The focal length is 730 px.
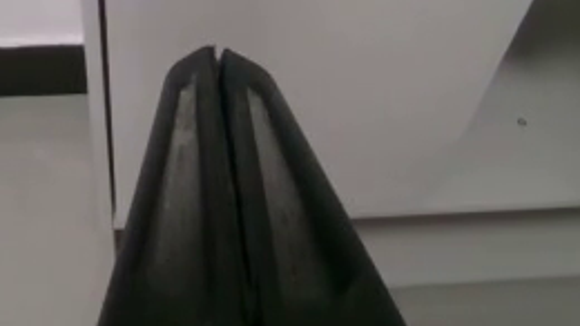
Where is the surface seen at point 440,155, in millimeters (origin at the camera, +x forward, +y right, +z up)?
(472, 89, 6)

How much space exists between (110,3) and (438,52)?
0.571 ft

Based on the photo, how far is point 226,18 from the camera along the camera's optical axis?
341 mm

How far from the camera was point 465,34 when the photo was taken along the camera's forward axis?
386 millimetres

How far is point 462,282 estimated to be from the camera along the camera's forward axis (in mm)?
643

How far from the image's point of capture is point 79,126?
64.8cm

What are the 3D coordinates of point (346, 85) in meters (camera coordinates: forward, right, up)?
(0.400, 0.028, 0.042)

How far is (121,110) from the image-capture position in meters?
0.375

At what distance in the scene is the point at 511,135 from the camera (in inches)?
22.32

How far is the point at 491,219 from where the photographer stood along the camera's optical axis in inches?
25.88

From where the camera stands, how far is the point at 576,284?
2.184 ft

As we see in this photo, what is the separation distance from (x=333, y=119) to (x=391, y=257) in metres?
0.235

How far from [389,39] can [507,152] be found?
21.5 centimetres

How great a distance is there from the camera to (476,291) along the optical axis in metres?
0.644

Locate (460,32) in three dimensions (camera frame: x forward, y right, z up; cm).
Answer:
(38.4, 8.4, 6.7)
